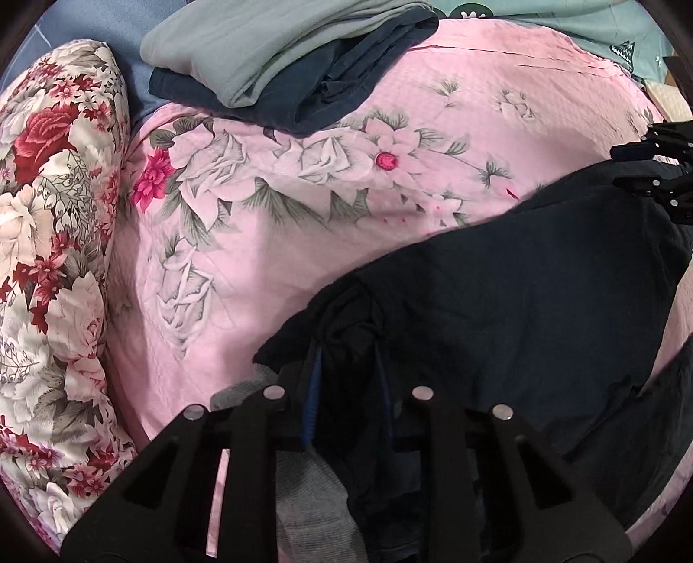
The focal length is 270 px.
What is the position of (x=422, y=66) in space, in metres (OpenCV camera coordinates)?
(0.070, -0.195, 0.185)

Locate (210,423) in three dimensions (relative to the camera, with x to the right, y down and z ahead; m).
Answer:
(-0.040, 0.043, 0.062)

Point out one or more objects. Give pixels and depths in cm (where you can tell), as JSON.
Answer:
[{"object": "dark pants", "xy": [520, 311], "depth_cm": 11.5}, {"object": "bedspread", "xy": [303, 242], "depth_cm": 14.9}, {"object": "pillow", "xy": [51, 242]}]

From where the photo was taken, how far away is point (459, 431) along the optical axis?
0.193ft

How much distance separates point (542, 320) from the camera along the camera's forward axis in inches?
4.44

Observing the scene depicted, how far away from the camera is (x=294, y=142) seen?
0.169m

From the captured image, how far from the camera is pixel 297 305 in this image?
139 millimetres

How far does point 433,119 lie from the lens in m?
0.169

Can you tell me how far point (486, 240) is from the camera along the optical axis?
0.415 ft

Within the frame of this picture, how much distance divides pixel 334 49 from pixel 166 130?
0.561ft

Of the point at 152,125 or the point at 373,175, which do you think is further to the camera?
the point at 152,125

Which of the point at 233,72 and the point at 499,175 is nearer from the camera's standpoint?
the point at 233,72

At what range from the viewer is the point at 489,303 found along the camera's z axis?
0.383 feet

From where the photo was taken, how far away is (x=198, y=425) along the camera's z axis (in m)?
0.058

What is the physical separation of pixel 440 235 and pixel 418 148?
72 millimetres

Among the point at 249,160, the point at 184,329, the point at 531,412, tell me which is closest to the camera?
the point at 531,412

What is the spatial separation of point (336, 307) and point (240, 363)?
64 mm

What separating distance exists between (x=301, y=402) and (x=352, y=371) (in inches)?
1.82
